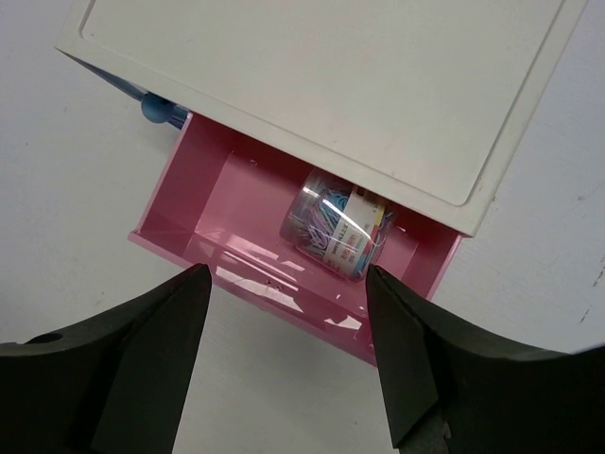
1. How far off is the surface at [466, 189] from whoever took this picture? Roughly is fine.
About 0.17 metres.
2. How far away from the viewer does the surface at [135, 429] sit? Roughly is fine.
Close to 0.08 metres.
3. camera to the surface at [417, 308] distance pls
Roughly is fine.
It's roughly 0.10 metres from the lens.
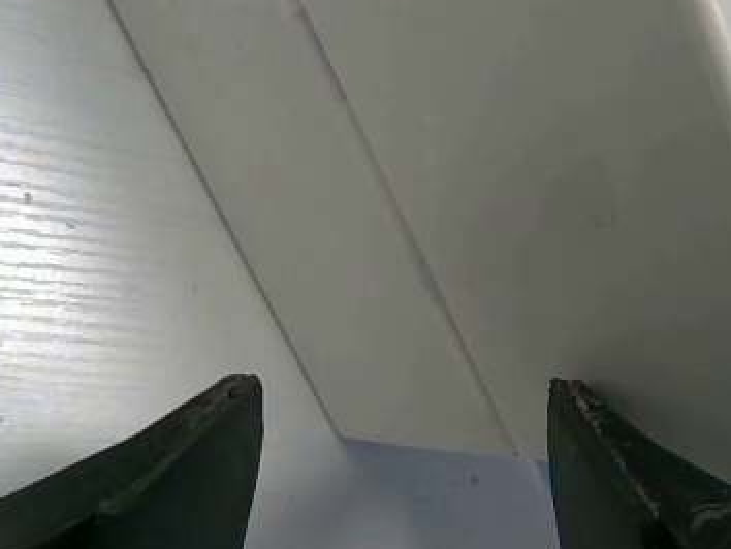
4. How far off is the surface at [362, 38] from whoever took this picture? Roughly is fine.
About 0.15 metres.
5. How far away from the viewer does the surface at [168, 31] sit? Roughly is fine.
Close to 0.20 metres.
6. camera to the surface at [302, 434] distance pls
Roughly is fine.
It's roughly 0.24 metres from the lens.
